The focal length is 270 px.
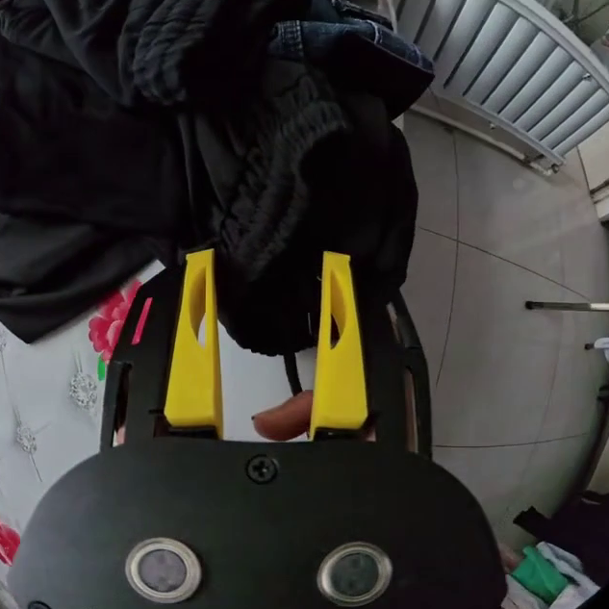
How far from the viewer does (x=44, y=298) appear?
0.186 meters

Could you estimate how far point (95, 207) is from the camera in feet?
0.599

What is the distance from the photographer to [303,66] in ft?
0.409

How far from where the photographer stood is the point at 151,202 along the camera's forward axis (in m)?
0.181

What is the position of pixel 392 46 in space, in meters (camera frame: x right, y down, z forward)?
(0.067, -0.158, 0.119)

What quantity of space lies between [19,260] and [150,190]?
182 mm

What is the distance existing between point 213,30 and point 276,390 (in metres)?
0.271

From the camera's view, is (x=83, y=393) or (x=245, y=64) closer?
(x=245, y=64)

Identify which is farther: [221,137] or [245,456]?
[221,137]

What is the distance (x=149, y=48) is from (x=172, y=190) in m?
0.106

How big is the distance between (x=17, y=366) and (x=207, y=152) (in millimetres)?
317

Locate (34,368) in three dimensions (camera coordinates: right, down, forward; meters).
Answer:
(-0.285, 0.087, 0.194)

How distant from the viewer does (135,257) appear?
0.706ft

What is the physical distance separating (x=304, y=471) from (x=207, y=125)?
0.627 feet

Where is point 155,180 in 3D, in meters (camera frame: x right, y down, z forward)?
(-0.116, -0.096, 0.174)

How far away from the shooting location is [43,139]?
137 millimetres

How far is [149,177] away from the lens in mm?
174

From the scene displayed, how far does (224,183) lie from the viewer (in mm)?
156

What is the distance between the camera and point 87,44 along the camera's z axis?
94mm

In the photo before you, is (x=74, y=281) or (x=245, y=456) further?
(x=74, y=281)

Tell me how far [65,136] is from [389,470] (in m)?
0.305
